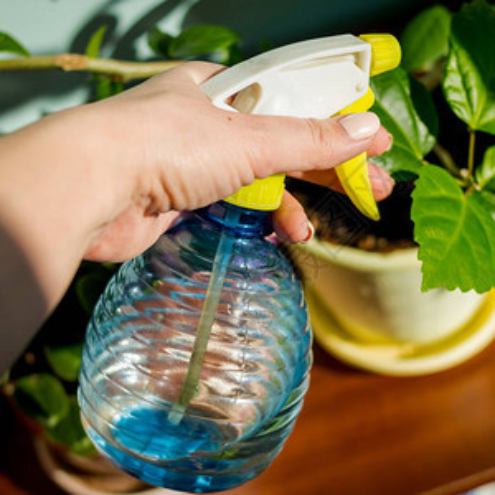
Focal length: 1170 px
Determine the physical width of the plastic tube inside bottle @ 207,317.
-> 0.6 centimeters.
Which one's further back, the spray nozzle or the plant stem @ 78,65?
[1] the plant stem
[2] the spray nozzle
-> [1] the plant stem
Distance, the spray nozzle @ 307,96 to the plastic tube inside bottle @ 207,317?
[1] 26.8 centimeters
[2] 13.1 centimeters
-> [2] 13.1 centimeters
